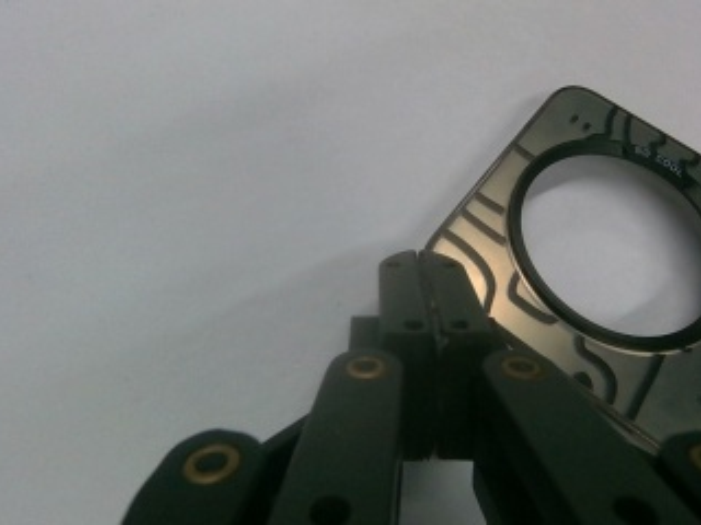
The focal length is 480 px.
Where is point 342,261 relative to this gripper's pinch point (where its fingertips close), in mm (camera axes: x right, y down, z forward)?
(-17, -8, 27)

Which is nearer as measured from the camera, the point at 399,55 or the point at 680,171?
the point at 680,171

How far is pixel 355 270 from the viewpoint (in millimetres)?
140

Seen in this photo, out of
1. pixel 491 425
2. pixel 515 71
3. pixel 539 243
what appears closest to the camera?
pixel 491 425

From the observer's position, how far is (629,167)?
141 mm

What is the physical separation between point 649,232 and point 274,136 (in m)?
0.12

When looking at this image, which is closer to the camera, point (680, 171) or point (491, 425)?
point (491, 425)

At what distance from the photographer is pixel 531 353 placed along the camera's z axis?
0.243 ft

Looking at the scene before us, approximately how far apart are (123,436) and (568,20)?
0.666ft

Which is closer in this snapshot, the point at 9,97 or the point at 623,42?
the point at 9,97

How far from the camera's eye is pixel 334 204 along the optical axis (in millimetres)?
146

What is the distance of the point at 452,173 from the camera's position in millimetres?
152

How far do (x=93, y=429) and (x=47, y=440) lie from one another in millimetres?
11

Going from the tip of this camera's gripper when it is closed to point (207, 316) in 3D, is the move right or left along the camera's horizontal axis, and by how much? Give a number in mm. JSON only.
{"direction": "left", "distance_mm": 54}

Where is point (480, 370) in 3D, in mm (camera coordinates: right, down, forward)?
(20, 16, 70)

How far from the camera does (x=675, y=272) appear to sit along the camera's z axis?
126 mm

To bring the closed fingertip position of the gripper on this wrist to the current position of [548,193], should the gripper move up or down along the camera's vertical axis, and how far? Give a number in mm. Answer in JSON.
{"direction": "up", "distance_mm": 30}

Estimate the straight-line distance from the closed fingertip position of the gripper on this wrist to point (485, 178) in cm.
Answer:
4.1

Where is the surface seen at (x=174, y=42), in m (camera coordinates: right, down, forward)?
(-0.059, -0.074, 0.162)

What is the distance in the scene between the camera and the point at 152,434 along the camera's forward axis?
12.3 centimetres

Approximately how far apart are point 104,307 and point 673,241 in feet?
0.53

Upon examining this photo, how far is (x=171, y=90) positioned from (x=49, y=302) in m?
0.07

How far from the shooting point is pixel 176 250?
138 millimetres

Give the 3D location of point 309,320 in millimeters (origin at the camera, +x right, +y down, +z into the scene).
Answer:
(-11, 16, 134)

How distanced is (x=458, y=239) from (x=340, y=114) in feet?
0.22

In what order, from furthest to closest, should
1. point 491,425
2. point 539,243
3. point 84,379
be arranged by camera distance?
point 539,243 > point 84,379 > point 491,425

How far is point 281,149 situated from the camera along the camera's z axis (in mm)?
151
